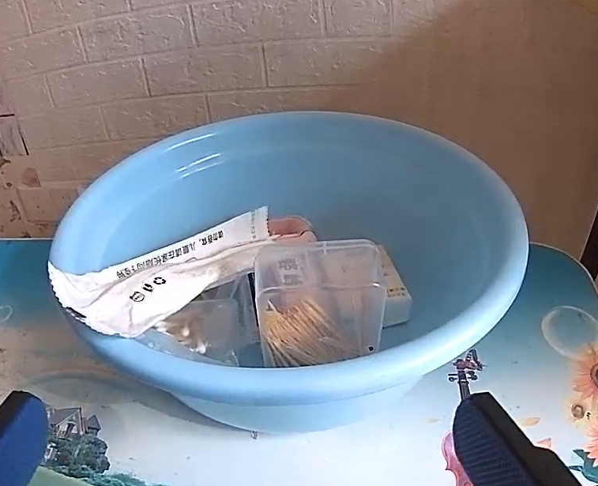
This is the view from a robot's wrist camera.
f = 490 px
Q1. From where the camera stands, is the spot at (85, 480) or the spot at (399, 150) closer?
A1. The closer one is the spot at (85, 480).

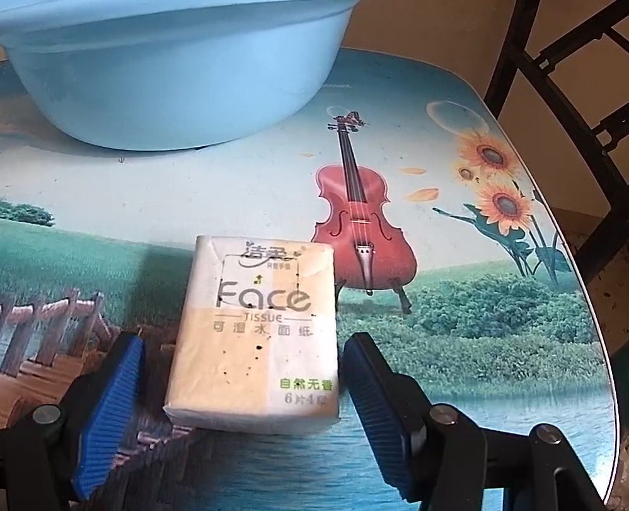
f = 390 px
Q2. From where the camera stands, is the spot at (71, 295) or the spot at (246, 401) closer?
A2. The closer one is the spot at (246, 401).

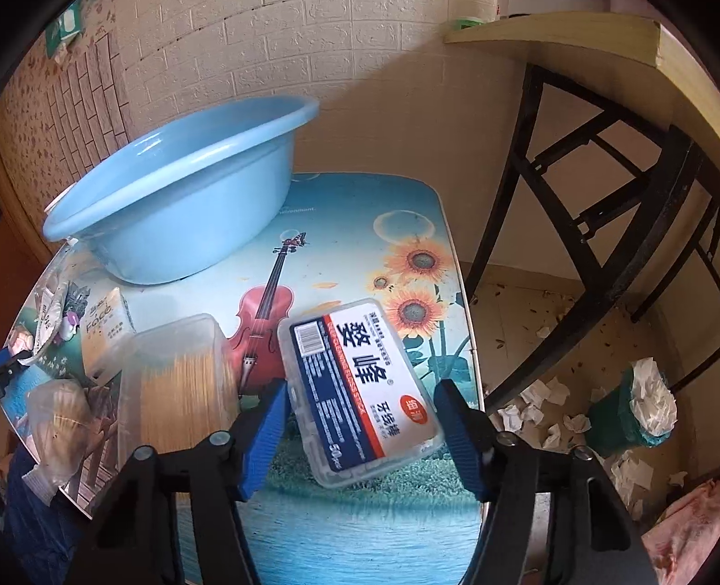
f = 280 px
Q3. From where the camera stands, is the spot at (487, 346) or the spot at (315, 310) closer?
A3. The closer one is the spot at (315, 310).

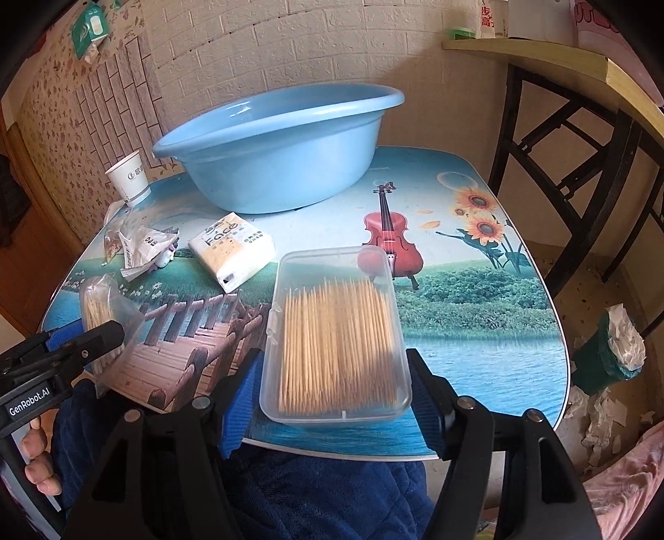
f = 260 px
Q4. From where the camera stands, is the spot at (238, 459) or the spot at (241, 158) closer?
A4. The closer one is the spot at (238, 459).

